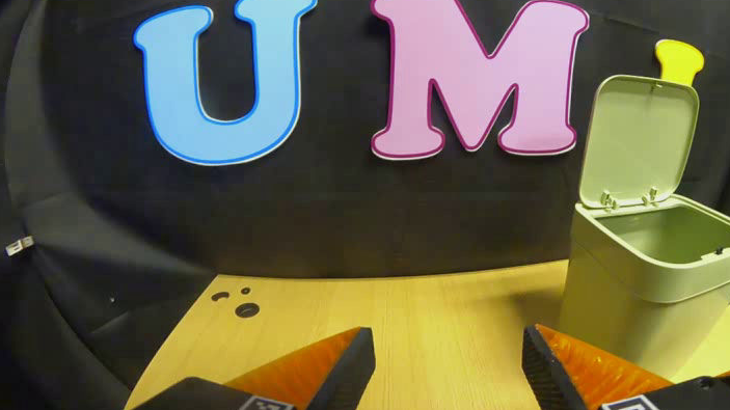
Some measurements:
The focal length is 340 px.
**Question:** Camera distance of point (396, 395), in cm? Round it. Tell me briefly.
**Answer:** It's 40 cm away.

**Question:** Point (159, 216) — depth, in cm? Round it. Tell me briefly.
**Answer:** 61 cm or so.

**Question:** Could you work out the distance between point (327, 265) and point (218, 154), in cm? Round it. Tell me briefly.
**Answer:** roughly 31 cm

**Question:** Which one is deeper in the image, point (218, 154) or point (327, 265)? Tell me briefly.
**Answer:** Point (327, 265) is the more distant one.

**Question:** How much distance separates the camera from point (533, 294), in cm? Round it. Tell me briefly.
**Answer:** 56 cm or so.

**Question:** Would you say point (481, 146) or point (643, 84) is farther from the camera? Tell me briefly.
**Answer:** Point (481, 146), by depth.

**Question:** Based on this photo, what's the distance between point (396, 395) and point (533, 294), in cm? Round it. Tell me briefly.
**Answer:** Just about 35 cm.

